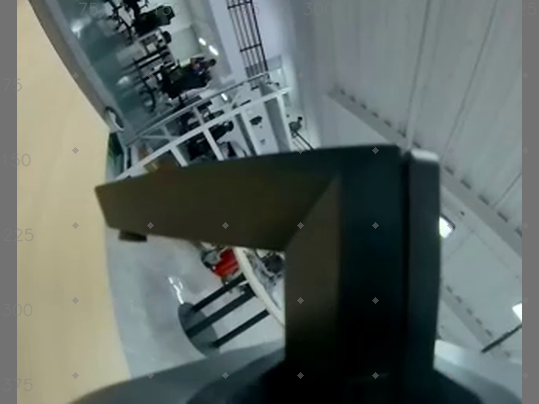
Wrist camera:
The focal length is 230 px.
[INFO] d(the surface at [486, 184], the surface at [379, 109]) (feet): 4.8
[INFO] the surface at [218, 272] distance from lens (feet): 11.0
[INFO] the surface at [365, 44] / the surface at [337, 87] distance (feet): 2.9
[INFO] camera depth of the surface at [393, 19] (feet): 5.4
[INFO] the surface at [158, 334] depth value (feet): 4.8
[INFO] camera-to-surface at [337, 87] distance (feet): 9.9
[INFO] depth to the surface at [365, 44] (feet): 7.0
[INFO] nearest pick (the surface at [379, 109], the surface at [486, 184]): surface at [486, 184]
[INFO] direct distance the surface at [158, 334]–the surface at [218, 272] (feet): 6.2
